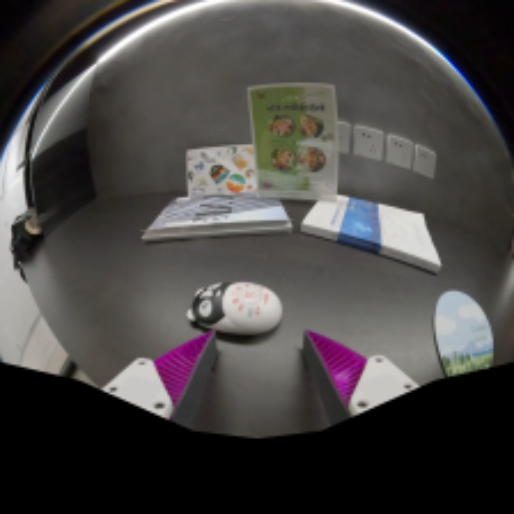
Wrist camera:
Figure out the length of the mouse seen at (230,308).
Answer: 9.8 centimetres
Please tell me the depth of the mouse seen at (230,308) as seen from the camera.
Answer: 19.7 centimetres
